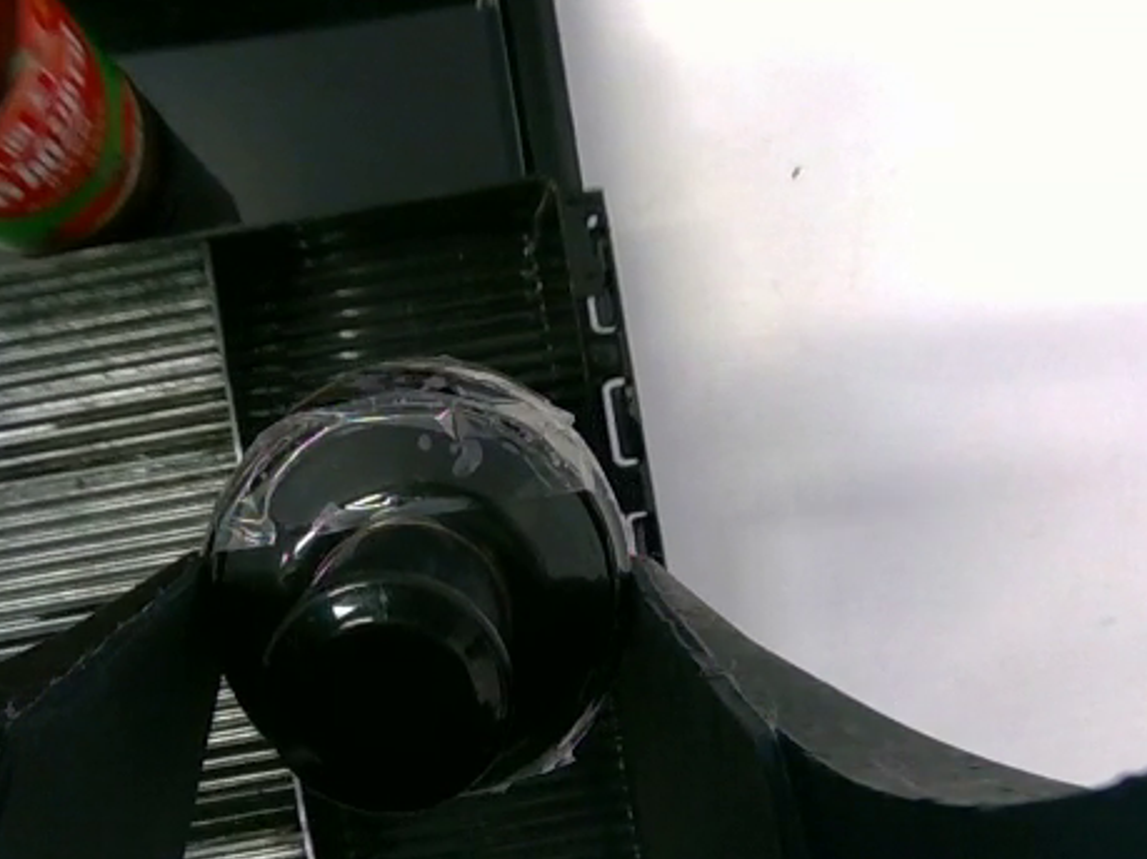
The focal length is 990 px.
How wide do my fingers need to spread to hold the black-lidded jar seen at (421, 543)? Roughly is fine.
In reality, the black-lidded jar seen at (421, 543) is 6 cm wide.
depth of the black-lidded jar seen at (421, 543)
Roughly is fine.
The black-lidded jar seen at (421, 543) lies at roughly 11 cm from the camera.
